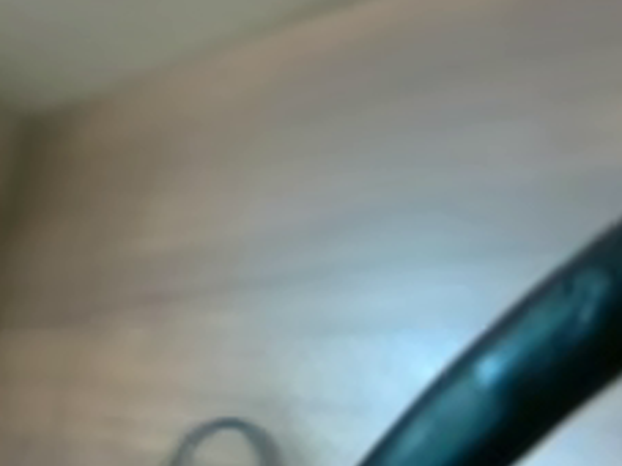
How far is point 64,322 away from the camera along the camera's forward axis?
857mm

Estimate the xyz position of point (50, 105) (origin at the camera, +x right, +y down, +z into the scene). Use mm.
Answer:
(-304, -147, 1028)

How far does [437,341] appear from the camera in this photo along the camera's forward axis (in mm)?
549

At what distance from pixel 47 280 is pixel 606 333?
90.5 centimetres

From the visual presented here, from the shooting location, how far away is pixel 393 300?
0.586m

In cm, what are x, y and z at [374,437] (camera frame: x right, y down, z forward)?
(3.9, 12.8, 55.3)

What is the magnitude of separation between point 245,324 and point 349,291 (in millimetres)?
102

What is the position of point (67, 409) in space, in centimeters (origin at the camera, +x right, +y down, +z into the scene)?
(-22.5, 16.3, 79.6)

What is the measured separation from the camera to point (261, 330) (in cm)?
65.9

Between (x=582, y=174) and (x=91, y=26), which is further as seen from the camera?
(x=91, y=26)

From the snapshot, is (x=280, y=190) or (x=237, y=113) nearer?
(x=280, y=190)

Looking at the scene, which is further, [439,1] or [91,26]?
[91,26]

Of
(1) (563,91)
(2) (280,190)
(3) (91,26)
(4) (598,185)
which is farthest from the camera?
(3) (91,26)

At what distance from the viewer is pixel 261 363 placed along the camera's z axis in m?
0.646

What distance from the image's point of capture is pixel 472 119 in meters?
0.599

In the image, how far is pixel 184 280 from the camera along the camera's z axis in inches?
29.43

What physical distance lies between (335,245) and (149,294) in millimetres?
212

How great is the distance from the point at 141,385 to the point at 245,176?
0.195 metres

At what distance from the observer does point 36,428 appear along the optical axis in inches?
32.30

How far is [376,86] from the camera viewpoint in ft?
2.218

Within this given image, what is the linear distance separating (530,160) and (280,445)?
0.815 feet

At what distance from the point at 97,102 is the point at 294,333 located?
46.5 cm

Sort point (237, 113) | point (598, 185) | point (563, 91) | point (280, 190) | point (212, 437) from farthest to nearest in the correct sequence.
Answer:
point (237, 113)
point (280, 190)
point (212, 437)
point (563, 91)
point (598, 185)
